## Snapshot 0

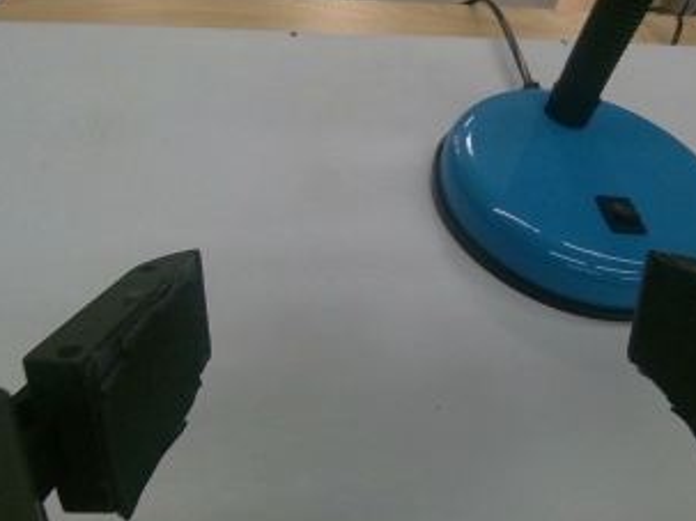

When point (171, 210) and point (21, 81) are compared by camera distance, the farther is point (21, 81).
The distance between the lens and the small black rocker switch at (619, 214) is 203 mm.
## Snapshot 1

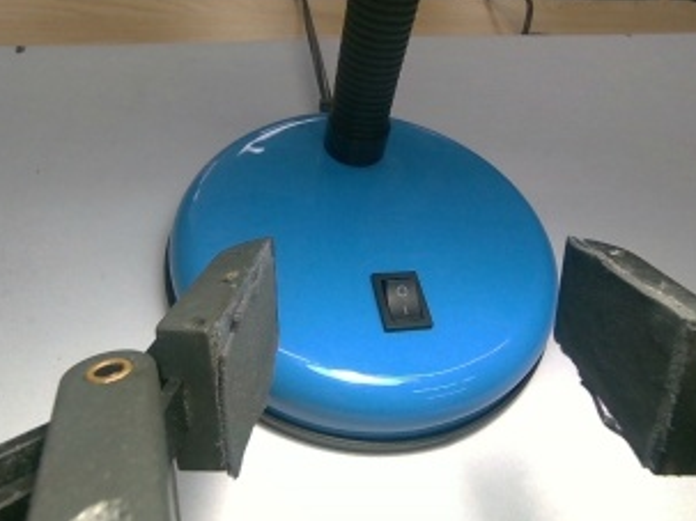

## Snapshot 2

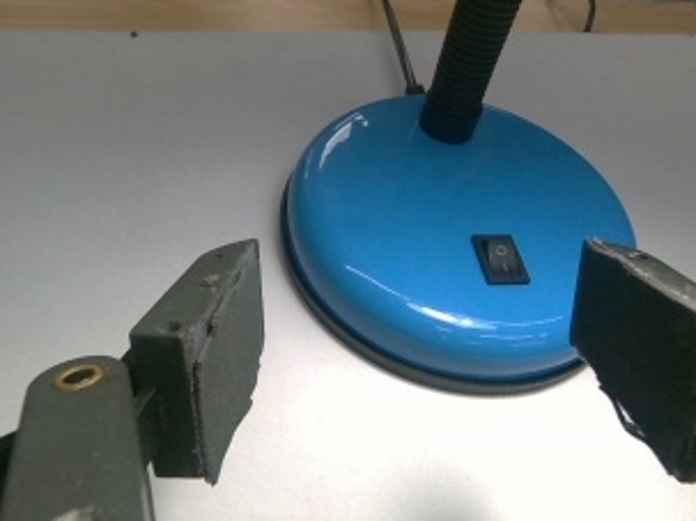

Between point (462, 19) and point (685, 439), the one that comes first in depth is point (685, 439).
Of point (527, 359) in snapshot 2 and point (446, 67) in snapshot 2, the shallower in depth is point (527, 359) in snapshot 2.
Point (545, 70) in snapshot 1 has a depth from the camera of 319 mm.
